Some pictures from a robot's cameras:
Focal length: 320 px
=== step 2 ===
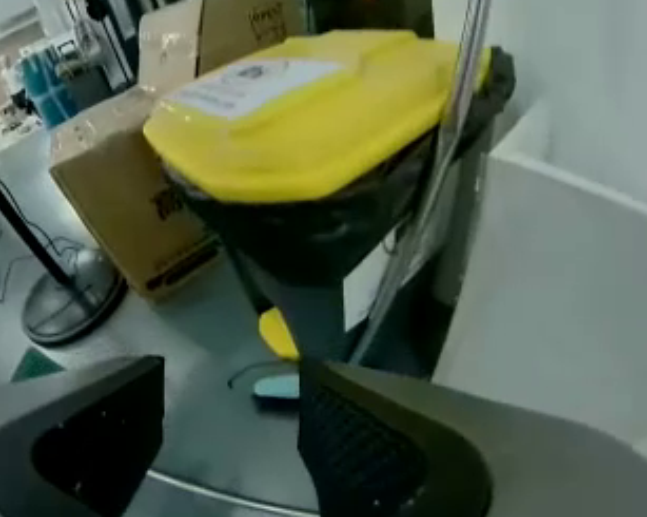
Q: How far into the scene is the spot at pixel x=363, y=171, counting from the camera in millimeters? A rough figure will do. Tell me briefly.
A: 252 millimetres, roughly.
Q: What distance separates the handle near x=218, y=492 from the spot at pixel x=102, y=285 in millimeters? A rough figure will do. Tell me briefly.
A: Around 670 millimetres, point to point.
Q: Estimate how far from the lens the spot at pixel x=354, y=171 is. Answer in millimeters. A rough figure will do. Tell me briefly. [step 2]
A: 246 millimetres or so.
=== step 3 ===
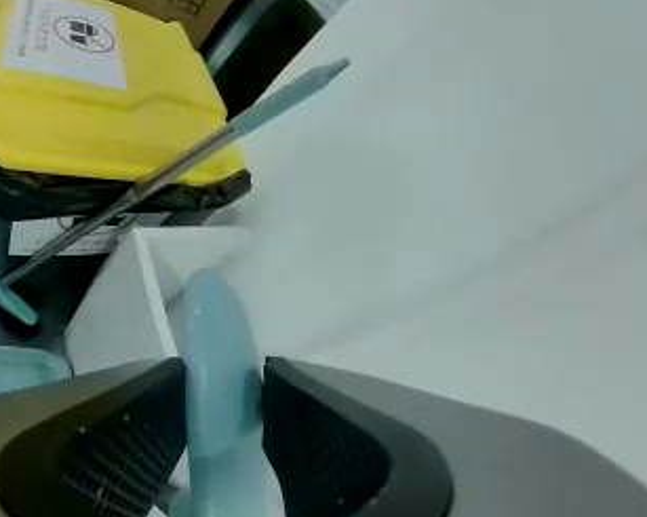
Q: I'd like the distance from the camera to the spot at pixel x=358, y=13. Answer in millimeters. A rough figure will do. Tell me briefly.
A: 327 millimetres, roughly.
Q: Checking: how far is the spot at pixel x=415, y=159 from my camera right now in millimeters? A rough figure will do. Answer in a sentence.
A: It's about 334 millimetres away.
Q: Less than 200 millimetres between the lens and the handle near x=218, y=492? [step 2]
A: No.
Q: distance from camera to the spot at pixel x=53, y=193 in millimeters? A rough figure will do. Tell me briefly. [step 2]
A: Depth: 1436 millimetres.
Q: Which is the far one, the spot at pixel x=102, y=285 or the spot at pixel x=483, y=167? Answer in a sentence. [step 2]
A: The spot at pixel x=102, y=285 sits farther back.
